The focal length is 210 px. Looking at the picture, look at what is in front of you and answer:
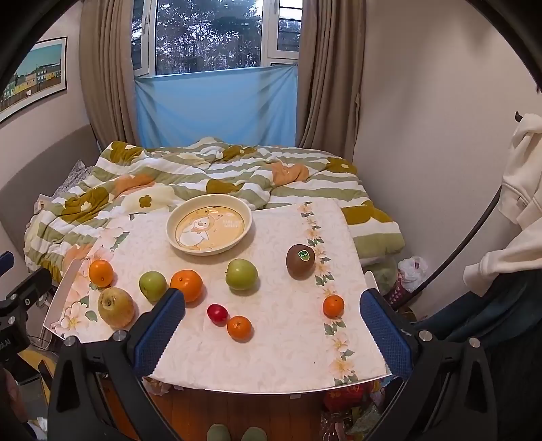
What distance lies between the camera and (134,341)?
0.060 meters

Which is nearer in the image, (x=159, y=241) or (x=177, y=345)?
(x=177, y=345)

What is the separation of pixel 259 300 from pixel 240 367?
122mm

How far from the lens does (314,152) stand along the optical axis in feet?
4.328

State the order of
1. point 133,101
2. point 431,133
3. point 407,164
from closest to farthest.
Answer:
1. point 431,133
2. point 407,164
3. point 133,101

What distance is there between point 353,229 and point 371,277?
0.340 meters

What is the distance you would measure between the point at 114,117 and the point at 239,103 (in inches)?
40.20

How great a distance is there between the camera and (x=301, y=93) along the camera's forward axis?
1.221m

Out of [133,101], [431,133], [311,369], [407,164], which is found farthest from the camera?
[133,101]

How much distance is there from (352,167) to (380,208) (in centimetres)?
31.1

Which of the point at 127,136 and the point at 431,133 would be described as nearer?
the point at 431,133

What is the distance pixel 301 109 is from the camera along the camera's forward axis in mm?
1304

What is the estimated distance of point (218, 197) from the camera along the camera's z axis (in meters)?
0.520

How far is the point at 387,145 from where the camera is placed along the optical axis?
94.3cm

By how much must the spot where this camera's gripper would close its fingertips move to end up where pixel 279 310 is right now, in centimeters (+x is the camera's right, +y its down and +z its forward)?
(1.2, 9.4, 20.2)

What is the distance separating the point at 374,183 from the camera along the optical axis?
1.127 metres

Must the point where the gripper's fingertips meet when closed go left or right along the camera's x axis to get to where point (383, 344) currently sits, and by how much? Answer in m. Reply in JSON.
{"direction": "right", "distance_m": 0.050}

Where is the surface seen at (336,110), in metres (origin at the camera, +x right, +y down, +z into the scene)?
(0.475, -0.883, 1.283)

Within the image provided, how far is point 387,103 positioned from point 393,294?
0.997m

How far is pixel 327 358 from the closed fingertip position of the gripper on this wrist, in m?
0.221

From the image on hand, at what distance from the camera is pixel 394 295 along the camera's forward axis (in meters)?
0.789

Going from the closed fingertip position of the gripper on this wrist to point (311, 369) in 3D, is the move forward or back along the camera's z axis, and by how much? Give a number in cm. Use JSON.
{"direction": "forward", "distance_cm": 12.3}

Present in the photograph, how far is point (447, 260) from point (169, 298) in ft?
2.104

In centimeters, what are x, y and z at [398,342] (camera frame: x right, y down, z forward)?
(5.1, 4.4, 6.4)

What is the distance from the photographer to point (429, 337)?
5.9cm

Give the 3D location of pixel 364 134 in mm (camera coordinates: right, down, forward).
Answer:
(620, -651, 1183)

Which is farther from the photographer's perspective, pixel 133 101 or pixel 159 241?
pixel 133 101
